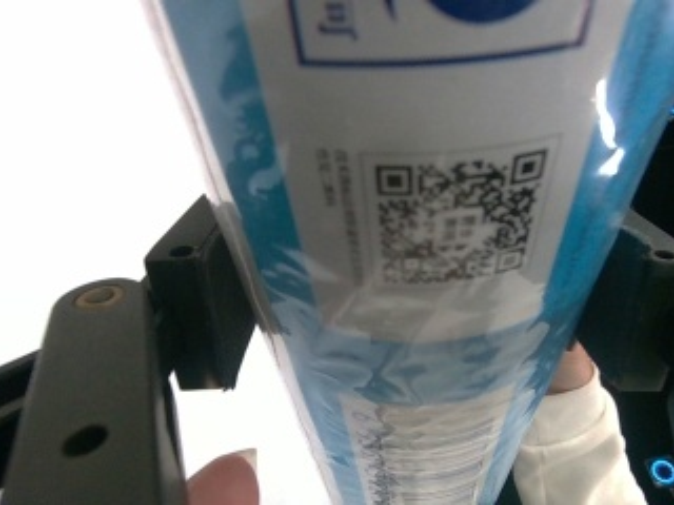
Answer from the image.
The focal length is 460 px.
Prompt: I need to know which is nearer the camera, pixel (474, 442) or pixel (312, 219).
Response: Pixel (312, 219).

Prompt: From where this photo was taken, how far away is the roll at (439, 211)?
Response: Approximately 55 millimetres.

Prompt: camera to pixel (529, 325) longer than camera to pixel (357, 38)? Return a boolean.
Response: True

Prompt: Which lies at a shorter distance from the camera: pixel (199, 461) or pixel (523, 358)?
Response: Pixel (523, 358).

